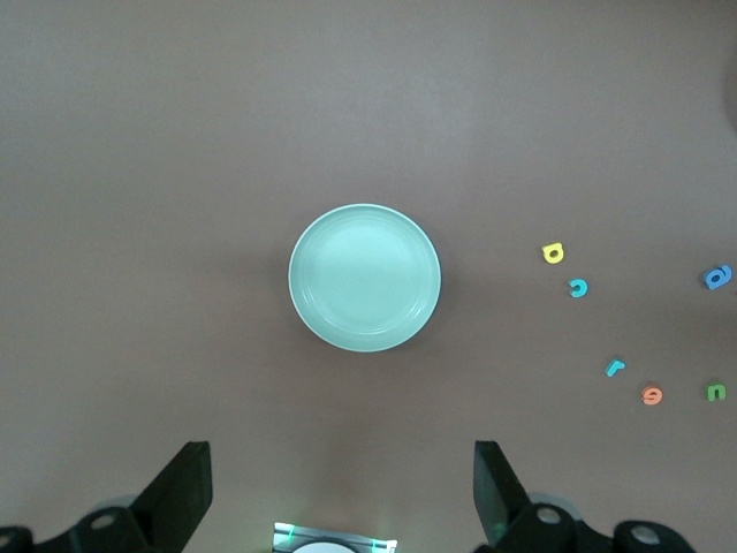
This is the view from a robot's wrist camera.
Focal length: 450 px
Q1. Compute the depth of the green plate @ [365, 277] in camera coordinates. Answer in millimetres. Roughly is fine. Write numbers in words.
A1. six hundred two millimetres

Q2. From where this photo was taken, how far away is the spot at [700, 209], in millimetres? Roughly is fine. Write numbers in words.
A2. five hundred seventy millimetres

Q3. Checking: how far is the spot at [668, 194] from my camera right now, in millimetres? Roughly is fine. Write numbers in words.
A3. five hundred sixty-seven millimetres

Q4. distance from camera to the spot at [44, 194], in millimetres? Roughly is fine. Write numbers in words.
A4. five hundred ninety-five millimetres

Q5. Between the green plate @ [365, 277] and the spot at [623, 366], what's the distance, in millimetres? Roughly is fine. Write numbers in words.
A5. three hundred eighty-five millimetres

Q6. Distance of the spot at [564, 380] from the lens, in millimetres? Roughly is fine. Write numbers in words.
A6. six hundred thirty-two millimetres

